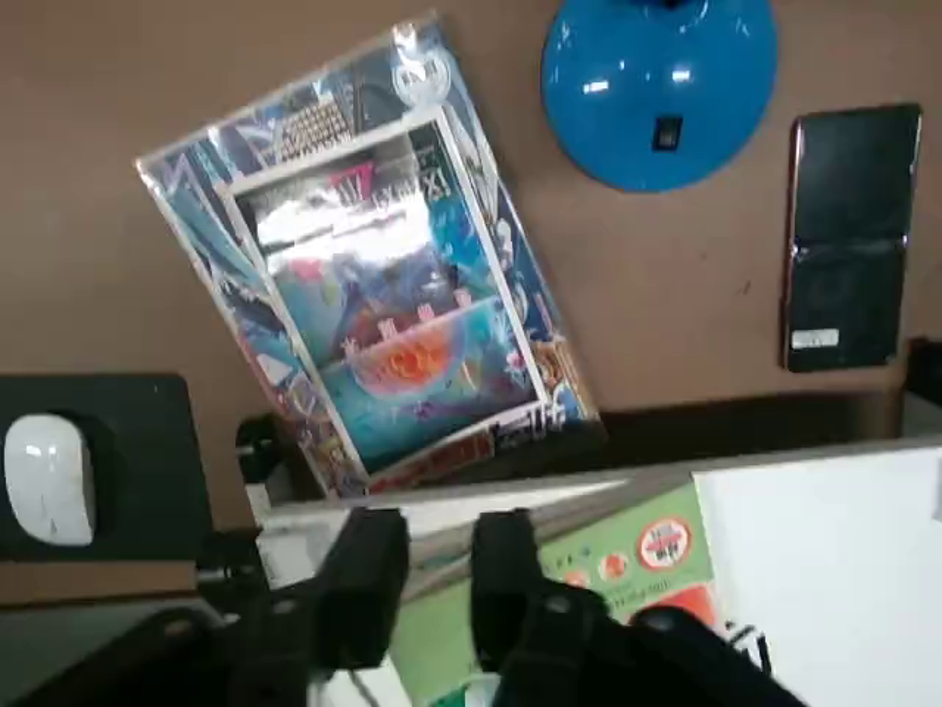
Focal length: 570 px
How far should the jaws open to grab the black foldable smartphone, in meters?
About 0.08 metres.
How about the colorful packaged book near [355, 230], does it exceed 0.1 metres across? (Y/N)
Y
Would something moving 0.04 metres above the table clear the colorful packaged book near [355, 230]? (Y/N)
N
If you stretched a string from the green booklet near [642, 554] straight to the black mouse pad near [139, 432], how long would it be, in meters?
approx 0.37 metres
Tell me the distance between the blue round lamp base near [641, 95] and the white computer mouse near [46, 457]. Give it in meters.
roughly 0.48 metres
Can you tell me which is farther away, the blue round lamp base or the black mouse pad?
The more distant is the black mouse pad.
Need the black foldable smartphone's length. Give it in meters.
Looks like 0.16 metres.
